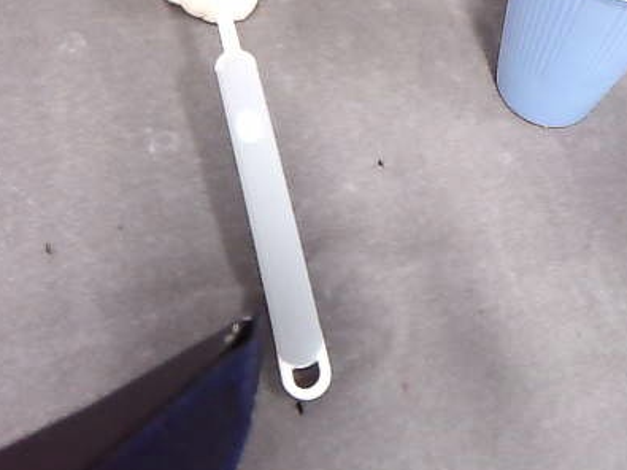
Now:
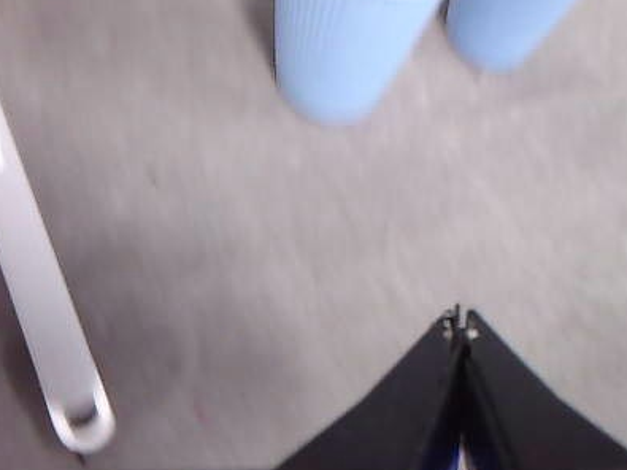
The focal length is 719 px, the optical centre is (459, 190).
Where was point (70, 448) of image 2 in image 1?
[292, 395]
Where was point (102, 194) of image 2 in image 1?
[337, 174]
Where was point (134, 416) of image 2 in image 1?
[347, 375]
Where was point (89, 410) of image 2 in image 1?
[312, 368]
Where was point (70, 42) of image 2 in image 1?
[321, 35]
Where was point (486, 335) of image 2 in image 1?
on the gripper
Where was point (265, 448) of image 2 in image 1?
[461, 425]
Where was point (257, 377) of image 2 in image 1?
[459, 362]
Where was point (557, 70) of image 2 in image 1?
out of view
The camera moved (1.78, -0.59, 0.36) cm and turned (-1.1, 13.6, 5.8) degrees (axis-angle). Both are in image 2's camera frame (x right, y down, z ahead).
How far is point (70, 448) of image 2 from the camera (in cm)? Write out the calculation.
In image 1: (292, 395)
Lens distortion: small
Corrected for the turn = (292, 395) rotated by (1.1, -13.6, -5.8) degrees = (123, 423)
Disparity in x = 123 − 70 = 53 px
Pixels from centre = 123 − 459 = -336 px
Depth = (focal length × move right − pixels from centre × move ahead) / disparity = (719 × 1.78 − (-336) × 0.36) / 53 = (1279.82 − (-120.96)) / 53 = 1400.78 / 53 = 26.4 cm
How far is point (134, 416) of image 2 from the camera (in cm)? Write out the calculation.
In image 1: (347, 375)
Lens distortion: small
Corrected for the turn = (347, 375) rotated by (1.1, -13.6, -5.8) degrees = (184, 392)
Disparity in x = 184 − 134 = 50 px
Pixels from centre = 184 − 459 = -275 px
Depth = (focal length × move right − pixels from centre × move ahead) / disparity = (719 × 1.78 − (-275) × 0.36) / 50 = (1279.82 − (-99)) / 50 = 1378.82 / 50 = 27.6 cm
